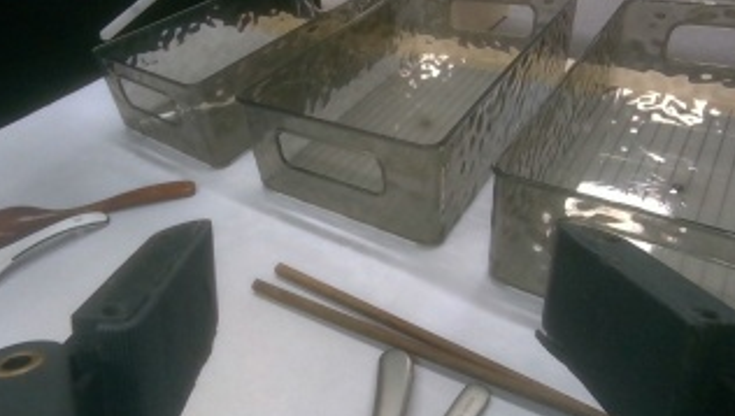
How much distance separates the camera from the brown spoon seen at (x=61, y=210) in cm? 37.9
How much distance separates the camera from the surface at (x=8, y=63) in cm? 53.9
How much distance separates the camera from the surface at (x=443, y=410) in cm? 23.9
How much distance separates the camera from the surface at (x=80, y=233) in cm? 36.5
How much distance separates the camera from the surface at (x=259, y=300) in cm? 30.0
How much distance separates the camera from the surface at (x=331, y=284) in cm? 30.4
